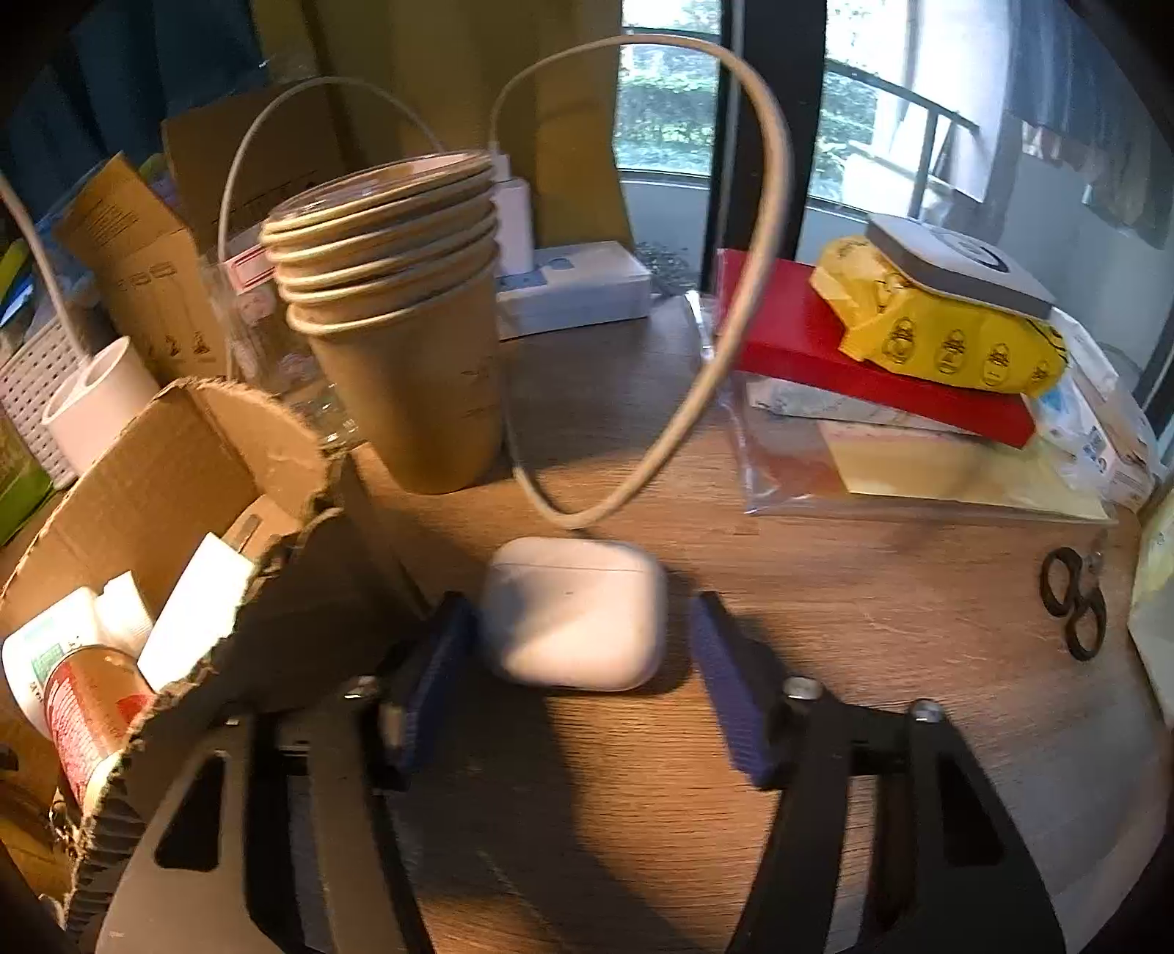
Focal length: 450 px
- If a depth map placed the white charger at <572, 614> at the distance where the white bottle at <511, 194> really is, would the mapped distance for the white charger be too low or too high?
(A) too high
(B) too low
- (A) too high
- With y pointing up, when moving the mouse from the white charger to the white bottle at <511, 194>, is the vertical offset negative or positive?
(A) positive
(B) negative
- (A) positive
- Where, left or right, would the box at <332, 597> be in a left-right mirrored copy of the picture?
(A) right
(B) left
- (A) right
